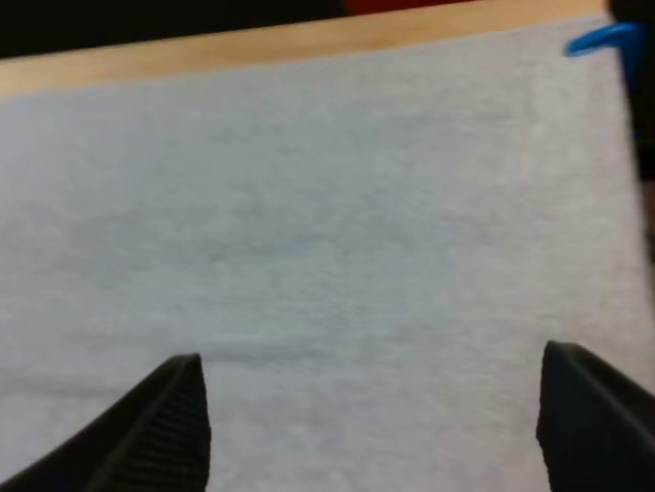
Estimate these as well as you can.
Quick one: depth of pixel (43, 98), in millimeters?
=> 609
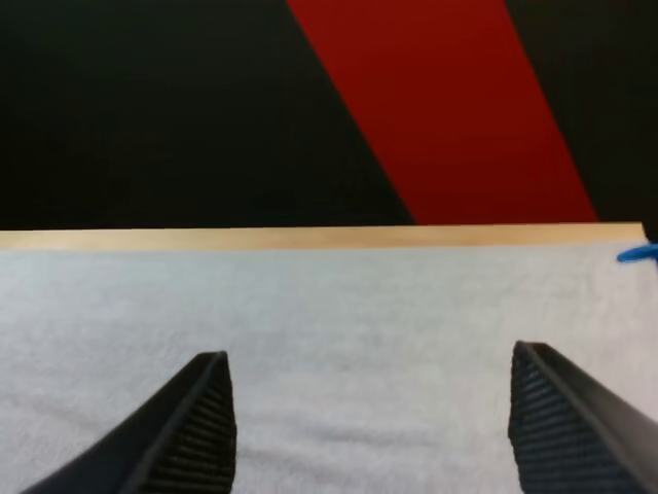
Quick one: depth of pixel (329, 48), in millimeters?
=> 1022
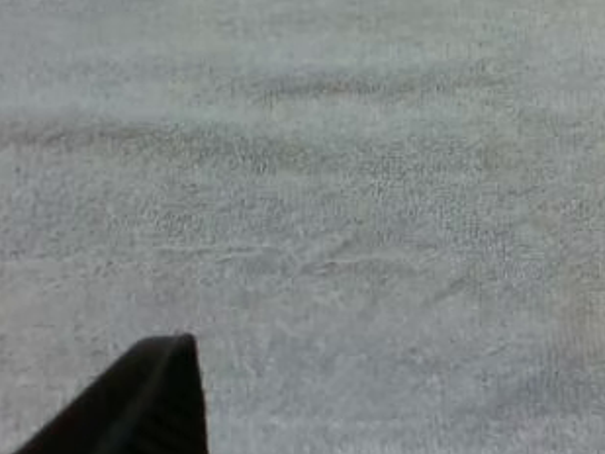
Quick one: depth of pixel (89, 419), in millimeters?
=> 103
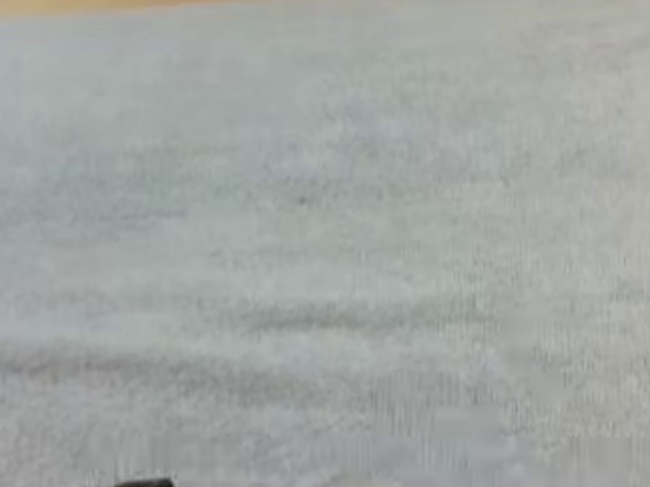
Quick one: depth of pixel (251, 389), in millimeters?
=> 473
